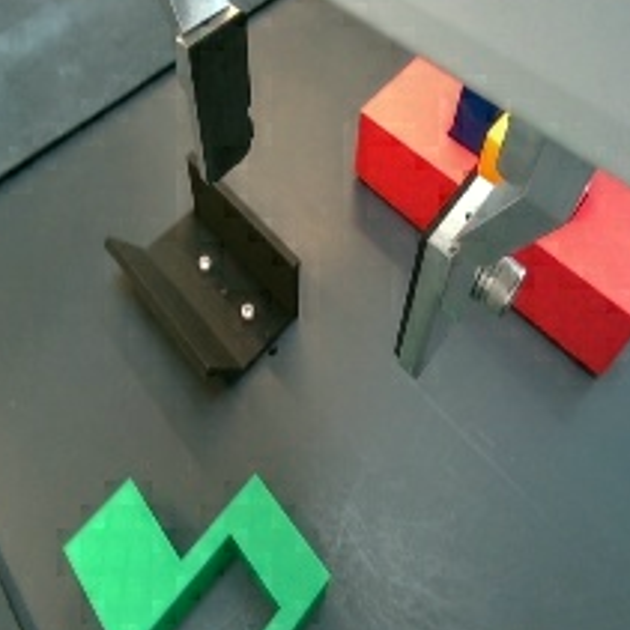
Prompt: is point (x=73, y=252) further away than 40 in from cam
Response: Nope

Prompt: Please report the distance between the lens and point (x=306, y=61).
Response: Point (x=306, y=61) sits 20.0 in from the camera.

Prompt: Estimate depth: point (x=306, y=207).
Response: From where the picture was taken, point (x=306, y=207) is about 16.1 in away.

